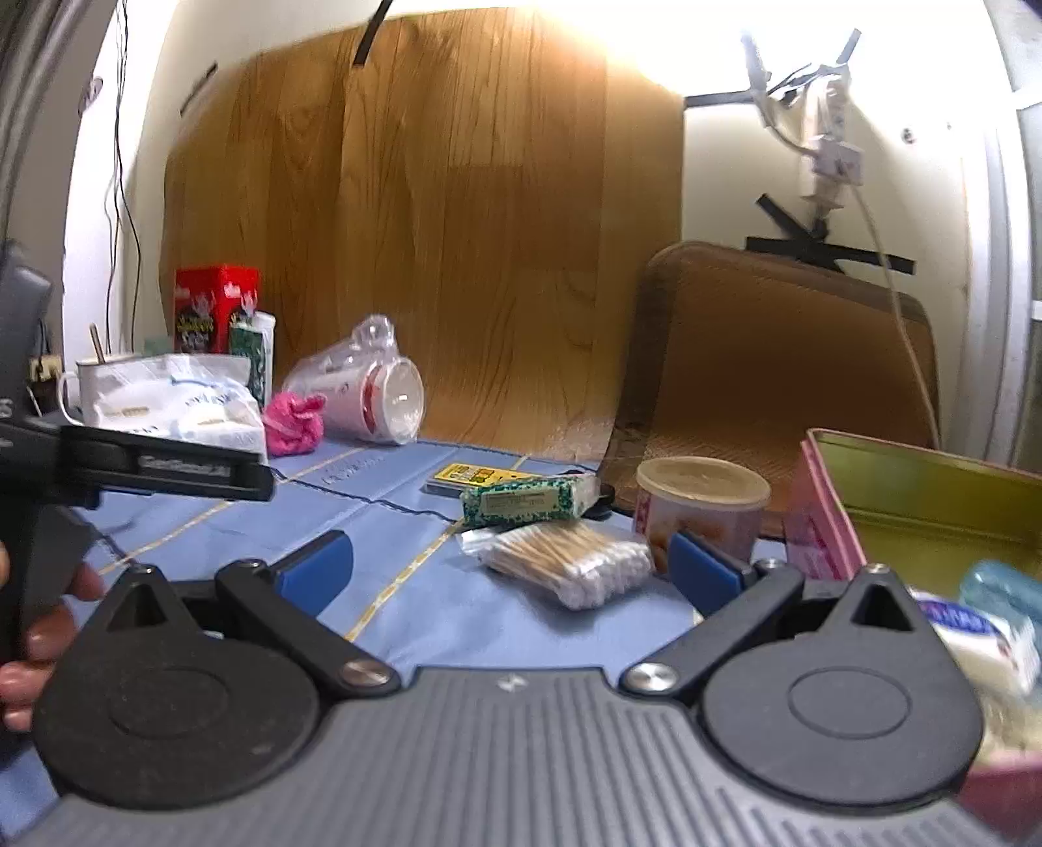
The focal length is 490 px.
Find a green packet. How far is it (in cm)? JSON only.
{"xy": [544, 498], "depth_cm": 28.9}
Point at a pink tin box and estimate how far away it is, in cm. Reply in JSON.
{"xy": [917, 510], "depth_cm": 29.5}
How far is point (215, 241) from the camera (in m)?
0.60
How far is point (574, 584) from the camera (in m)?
0.23
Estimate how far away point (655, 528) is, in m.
0.27
